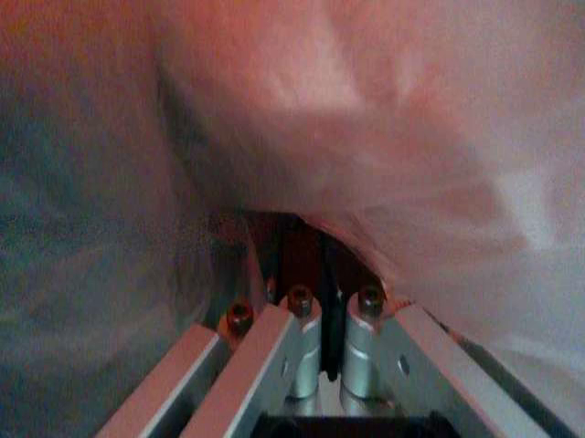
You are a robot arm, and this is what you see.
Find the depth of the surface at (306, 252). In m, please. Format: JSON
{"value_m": 0.114}
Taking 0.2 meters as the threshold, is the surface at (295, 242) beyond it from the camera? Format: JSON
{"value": false}
